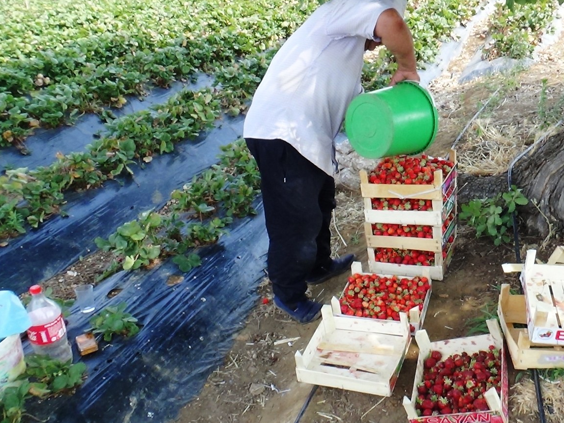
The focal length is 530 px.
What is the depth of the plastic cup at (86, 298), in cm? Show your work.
Endpoints: (85, 284), (85, 313)
Physical span ≈ 18.7 cm
Span in pixels = 313 - 284 = 29 px
Distance from the camera = focal length * physical span / span in pixels = 530 * 18.7 / 29 = 341.8 cm
